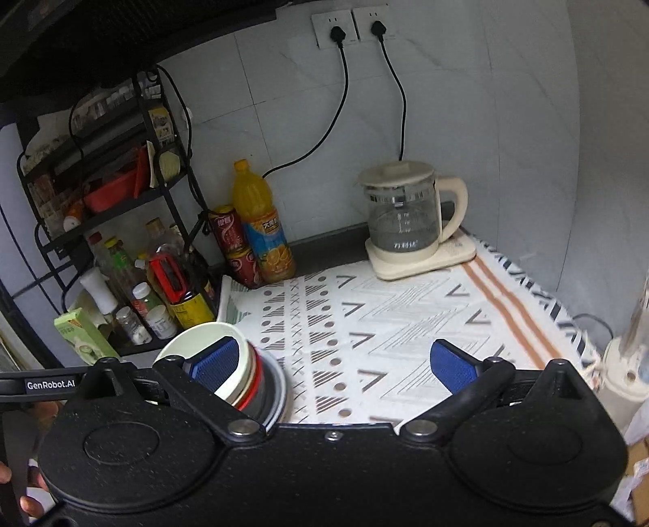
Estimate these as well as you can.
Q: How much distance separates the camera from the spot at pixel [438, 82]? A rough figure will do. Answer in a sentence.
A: Measured from the camera, the spot at pixel [438, 82] is 57 centimeters away.
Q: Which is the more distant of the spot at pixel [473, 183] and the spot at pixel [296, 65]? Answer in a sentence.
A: Of the spot at pixel [473, 183] and the spot at pixel [296, 65], the more distant from the viewpoint is the spot at pixel [473, 183].
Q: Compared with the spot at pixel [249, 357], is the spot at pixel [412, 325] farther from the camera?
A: yes
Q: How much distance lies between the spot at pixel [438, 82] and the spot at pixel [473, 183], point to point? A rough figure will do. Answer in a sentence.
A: Going straight from the spot at pixel [438, 82] to the spot at pixel [473, 183] covers 28 centimeters.
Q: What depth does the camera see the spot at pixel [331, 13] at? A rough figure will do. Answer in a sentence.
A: The distance between the lens and the spot at pixel [331, 13] is 45 centimeters.
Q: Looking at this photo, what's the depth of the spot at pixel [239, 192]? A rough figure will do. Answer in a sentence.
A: The distance from the camera to the spot at pixel [239, 192] is 56 centimeters.
